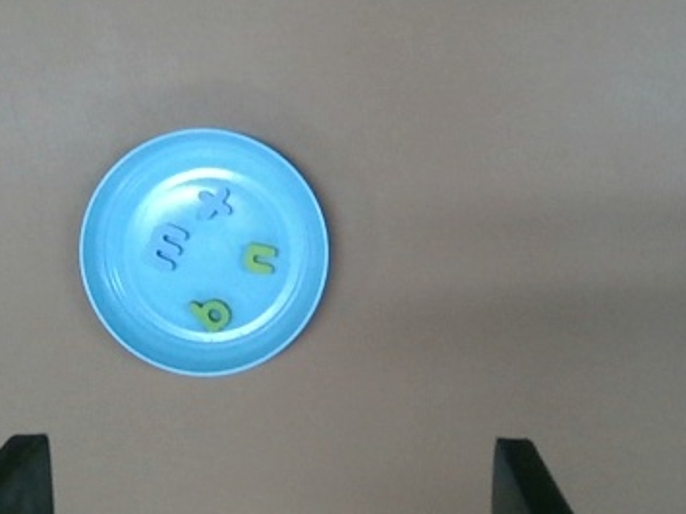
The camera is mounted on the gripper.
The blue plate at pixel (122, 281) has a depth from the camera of 24.1 in.
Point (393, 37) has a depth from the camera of 23.8 in.
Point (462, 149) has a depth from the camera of 24.4 in.
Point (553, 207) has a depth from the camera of 24.7 in.
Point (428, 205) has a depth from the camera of 24.6 in.
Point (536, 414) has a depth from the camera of 25.6 in.
